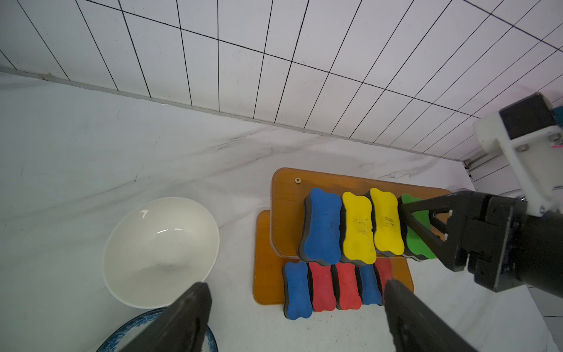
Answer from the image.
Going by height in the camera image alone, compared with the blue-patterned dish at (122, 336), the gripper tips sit higher.
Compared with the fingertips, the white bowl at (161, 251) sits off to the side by 7.0 inches to the left.
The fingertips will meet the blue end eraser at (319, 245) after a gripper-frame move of 1.1 inches to the right, 1.9 inches down and 3.0 inches forward.
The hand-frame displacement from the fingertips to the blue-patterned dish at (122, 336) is 6.7 inches to the left, 5.2 inches down and 1.8 inches forward.
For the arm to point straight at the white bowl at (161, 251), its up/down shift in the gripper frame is 4.7 inches down.
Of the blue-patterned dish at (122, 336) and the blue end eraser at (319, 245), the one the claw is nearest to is the blue end eraser.
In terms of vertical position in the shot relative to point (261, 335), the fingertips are further up.
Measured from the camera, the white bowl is 10.7 inches away.
